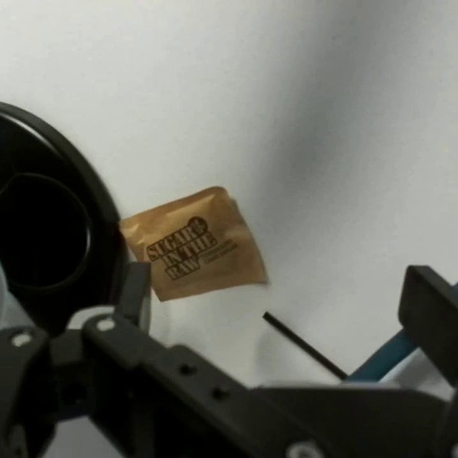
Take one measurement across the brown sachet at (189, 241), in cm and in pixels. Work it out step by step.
Actual span ≈ 4.8 cm
Endpoints: (175, 201), (208, 291)
Span in pixels = √((208 - 175)² + (291 - 201)²) = 96 px
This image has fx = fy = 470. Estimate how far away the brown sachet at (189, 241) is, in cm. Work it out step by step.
Distance from the camera = focal length × actual span / span in pixels = 470 × 4.8 / 96 = 23.5 cm
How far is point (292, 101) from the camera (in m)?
0.19
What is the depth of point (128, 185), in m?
0.23
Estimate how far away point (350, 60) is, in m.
0.17
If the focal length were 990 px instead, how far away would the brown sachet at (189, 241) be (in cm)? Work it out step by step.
Distance from the camera = focal length × actual span / span in pixels = 990 × 4.8 / 96 = 49.5 cm
